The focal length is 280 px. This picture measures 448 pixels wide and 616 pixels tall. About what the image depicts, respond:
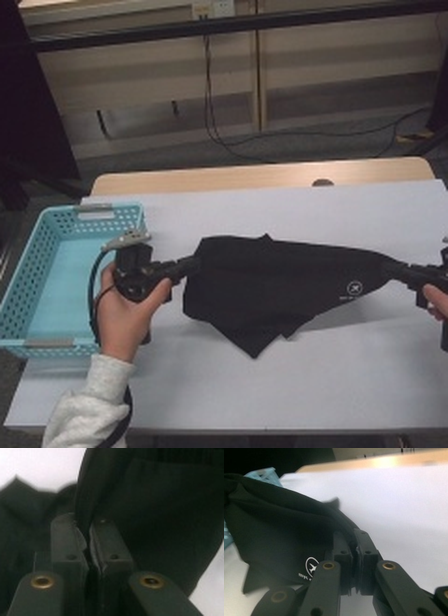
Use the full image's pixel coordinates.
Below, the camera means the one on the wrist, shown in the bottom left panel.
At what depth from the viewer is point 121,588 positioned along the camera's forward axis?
8.1 cm

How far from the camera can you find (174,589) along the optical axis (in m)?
0.073

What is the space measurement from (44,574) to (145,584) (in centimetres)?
2.6

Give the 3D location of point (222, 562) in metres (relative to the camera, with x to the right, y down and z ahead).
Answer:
(0.140, 0.039, 0.407)

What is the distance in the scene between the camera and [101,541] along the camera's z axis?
0.302ft

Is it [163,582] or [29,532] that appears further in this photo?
[29,532]

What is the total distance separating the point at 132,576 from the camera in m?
0.077

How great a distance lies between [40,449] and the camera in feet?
1.200

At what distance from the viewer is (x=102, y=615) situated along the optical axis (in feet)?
0.273

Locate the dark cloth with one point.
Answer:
(161,506)

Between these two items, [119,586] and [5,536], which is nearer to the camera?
[119,586]

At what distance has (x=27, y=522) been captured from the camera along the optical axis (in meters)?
0.264

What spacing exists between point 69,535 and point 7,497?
198 millimetres

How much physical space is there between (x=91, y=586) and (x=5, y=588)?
141mm

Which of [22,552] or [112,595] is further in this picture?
[22,552]

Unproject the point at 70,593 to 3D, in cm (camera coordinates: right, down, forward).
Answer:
(-1.2, 1.8, 8.1)

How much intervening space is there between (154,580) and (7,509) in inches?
8.58

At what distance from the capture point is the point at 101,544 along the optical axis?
9.0cm
